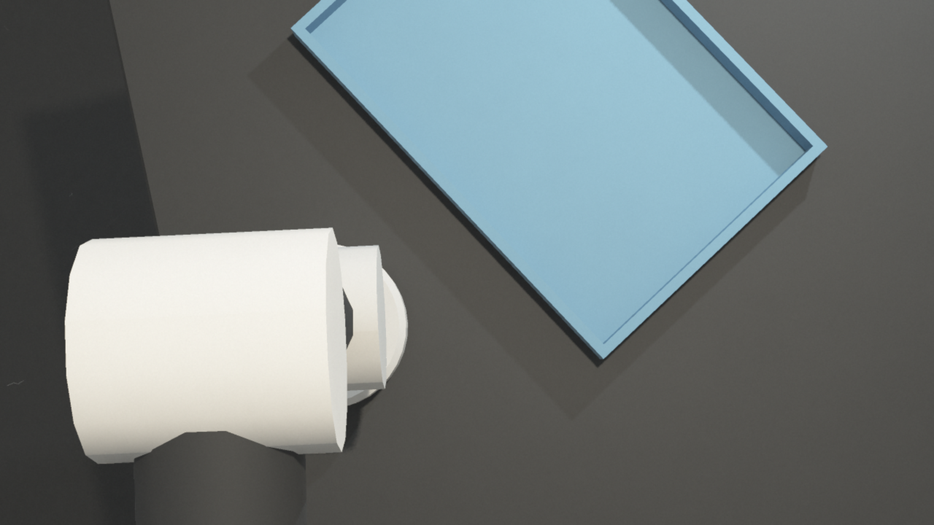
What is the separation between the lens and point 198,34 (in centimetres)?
92.9

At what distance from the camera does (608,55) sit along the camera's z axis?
36.44 inches

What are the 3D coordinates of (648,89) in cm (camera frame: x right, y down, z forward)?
(11.3, -10.8, 92.4)

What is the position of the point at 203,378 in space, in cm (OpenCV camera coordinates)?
(-8.3, 3.6, 46.5)

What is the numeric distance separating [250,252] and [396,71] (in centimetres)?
46.0

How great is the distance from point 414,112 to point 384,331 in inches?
6.88

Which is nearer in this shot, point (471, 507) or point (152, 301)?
point (152, 301)

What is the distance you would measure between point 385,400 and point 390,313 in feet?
0.208

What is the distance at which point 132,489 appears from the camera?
70.90 inches

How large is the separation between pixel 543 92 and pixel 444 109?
6.3cm

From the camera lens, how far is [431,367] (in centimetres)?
91.4

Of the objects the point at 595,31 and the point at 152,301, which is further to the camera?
the point at 595,31

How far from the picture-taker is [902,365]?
36.01 inches

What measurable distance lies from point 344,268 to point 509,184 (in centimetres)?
19.4

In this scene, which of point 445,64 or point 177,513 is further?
point 445,64

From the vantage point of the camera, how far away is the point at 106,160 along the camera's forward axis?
1.830m

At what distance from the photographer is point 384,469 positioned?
910 millimetres

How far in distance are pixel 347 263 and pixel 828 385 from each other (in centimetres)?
33.2

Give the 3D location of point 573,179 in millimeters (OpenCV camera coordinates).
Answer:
(66, -51, 920)

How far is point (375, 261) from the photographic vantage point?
75.9 centimetres

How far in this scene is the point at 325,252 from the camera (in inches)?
18.85
